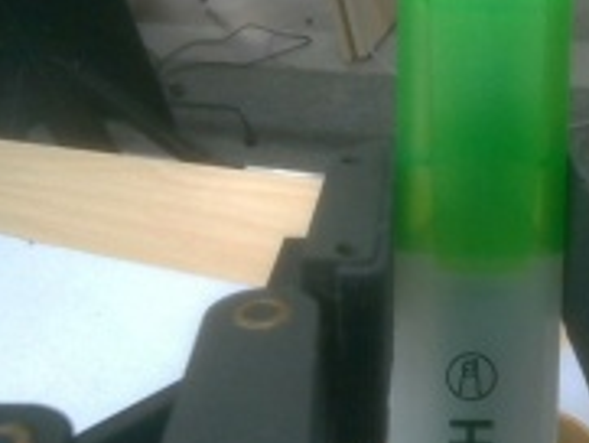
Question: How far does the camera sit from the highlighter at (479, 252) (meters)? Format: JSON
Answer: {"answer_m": 0.090}

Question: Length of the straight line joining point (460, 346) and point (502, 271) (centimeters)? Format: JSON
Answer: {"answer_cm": 1.1}

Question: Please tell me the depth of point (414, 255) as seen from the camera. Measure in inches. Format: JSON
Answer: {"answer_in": 3.6}

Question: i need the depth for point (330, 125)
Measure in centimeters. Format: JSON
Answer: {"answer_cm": 168.9}

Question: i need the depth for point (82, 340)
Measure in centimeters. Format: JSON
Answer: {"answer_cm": 35.6}

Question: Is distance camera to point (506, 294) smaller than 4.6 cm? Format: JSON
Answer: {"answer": false}

